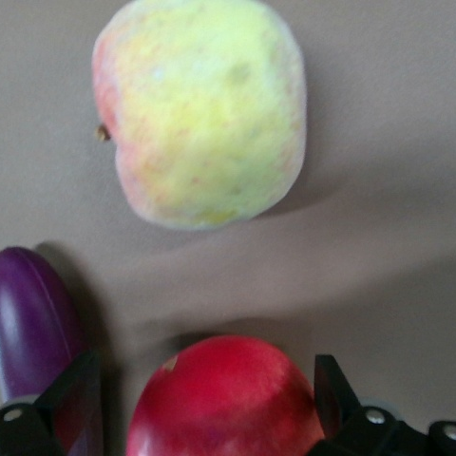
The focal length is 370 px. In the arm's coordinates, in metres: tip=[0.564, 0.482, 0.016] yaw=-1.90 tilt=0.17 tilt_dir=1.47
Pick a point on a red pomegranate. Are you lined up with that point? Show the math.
Red pomegranate: pixel (221, 399)
Spot straight below the gripper: (210, 363)
Offset right in the picture ≈ 0.010 m
Offset up in the picture ≈ 0.004 m
Picture right, in the arm's axes = (cos(yaw), sin(yaw)) = (cos(-1.90), sin(-1.90)) = (-0.323, -0.946)
Picture up, in the arm's axes = (-sin(yaw), cos(yaw)) = (0.946, -0.323)
Move = offset right · picture right + offset up · picture up = 0.010 · (-0.323, -0.946) + 0.004 · (0.946, -0.323) = (0.001, -0.011) m
New position = tip + move = (0.564, 0.482) + (0.001, -0.011) = (0.565, 0.471) m
Distance to move = √(0.001² + (-0.011)²) = 0.011 m
Lined up (within 0.02 m)? 0.011 < 0.02, so yes
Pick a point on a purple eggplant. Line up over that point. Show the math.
Purple eggplant: pixel (28, 313)
Spot straight below the gripper: (210, 363)
Offset right in the picture ≈ -0.080 m
Offset up in the picture ≈ 0.022 m
Picture right, in the arm's axes = (cos(yaw), sin(yaw)) = (cos(-1.90), sin(-1.90)) = (-0.323, -0.946)
Picture up, in the arm's axes = (-sin(yaw), cos(yaw)) = (0.946, -0.323)
Move = offset right · picture right + offset up · picture up = -0.080 · (-0.323, -0.946) + 0.022 · (0.946, -0.323) = (0.047, 0.069) m
New position = tip + move = (0.564, 0.482) + (0.047, 0.069) = (0.611, 0.551) m
Distance to move = √(0.047² + 0.069²) = 0.083 m
Lined up to begin with (within 0.02 m)? 0.083 ≥ 0.02, so no
